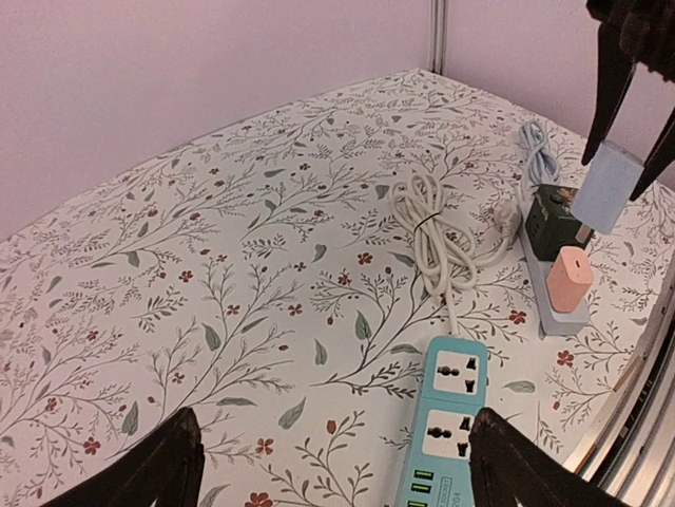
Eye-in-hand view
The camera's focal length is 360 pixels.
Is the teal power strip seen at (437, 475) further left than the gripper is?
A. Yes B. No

B.

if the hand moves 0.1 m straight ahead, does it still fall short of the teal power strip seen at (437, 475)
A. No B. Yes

A.

